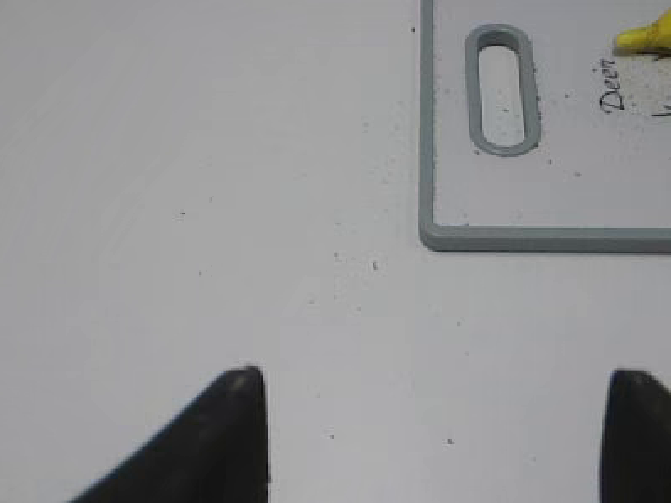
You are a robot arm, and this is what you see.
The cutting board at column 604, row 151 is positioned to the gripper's right.
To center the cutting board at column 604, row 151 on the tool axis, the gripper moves 97 millimetres right and 55 millimetres down.
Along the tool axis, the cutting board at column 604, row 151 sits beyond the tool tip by 336 millimetres.
